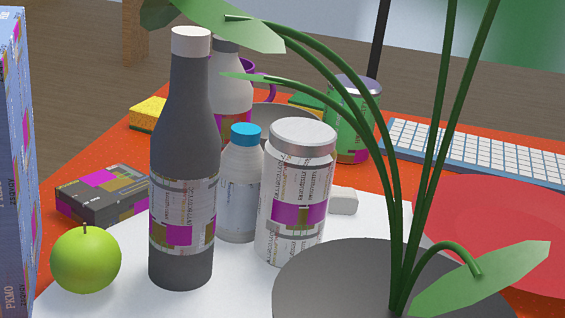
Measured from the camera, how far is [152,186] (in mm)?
493

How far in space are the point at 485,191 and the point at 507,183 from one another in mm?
38

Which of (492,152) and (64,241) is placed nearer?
(64,241)

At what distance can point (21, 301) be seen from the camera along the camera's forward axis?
1.465 ft

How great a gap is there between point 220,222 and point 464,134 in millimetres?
482

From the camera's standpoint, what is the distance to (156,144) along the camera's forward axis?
47.3 cm

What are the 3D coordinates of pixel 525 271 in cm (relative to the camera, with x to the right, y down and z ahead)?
(9.2, 4.3, 22.1)

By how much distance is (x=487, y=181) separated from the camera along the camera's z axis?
0.76 m

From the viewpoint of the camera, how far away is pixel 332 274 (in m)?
0.36

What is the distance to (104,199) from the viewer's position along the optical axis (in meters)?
0.60

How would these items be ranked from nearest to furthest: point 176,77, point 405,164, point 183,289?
1. point 176,77
2. point 183,289
3. point 405,164

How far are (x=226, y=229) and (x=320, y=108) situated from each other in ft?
1.16

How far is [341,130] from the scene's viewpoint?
784 millimetres

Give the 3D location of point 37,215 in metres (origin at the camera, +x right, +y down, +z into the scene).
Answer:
(-0.229, 0.053, 0.544)

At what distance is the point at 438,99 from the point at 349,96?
4.2 centimetres

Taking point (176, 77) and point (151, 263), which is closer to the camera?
point (176, 77)

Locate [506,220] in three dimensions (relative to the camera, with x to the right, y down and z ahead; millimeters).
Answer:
(271, 74, 705)

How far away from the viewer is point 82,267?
1.574 ft

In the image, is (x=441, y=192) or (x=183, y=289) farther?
(x=441, y=192)

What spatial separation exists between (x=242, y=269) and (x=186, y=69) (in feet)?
0.70

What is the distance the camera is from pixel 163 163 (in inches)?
18.65

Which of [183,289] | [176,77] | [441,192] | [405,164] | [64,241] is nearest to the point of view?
[176,77]

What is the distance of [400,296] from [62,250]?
11.61 inches
